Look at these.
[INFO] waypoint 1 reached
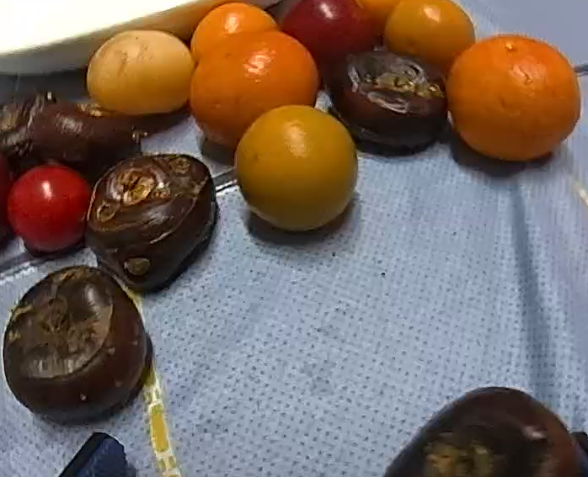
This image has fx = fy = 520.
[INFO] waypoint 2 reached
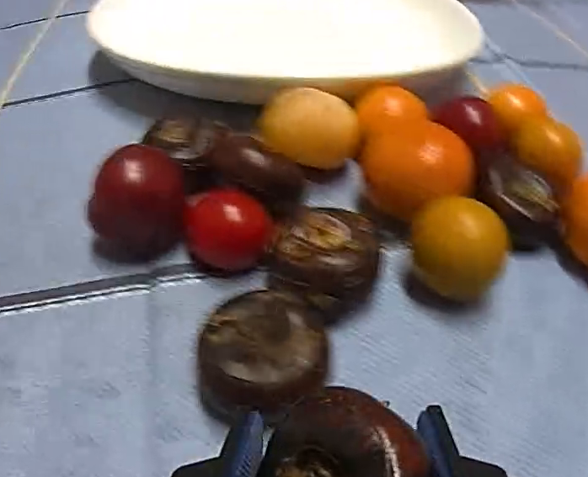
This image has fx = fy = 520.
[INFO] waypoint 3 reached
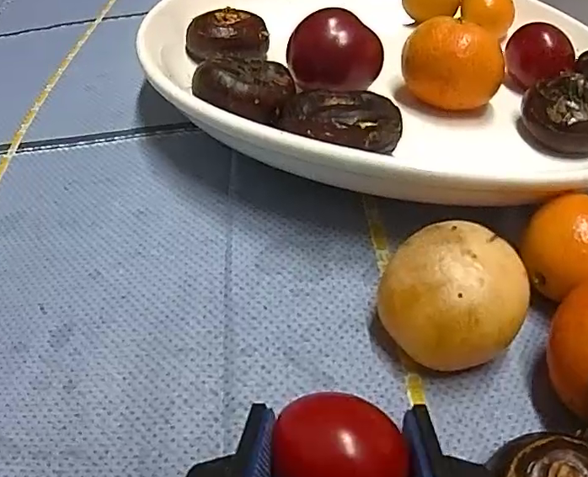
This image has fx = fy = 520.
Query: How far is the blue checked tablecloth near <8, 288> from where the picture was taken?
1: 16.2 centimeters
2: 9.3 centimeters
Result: 1
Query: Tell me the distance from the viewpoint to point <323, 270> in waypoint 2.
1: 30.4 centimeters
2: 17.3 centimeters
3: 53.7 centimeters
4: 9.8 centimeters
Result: 2
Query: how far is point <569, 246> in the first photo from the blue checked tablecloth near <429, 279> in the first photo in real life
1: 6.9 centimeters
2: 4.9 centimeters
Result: 2
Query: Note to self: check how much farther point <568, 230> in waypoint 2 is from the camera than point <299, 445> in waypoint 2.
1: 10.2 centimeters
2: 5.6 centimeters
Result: 1
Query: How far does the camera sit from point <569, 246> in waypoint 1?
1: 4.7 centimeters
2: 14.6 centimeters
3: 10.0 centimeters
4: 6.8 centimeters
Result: 2
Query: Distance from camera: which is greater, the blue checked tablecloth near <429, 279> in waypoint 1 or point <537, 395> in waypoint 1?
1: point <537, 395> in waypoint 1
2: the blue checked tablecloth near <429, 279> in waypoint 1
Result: 2
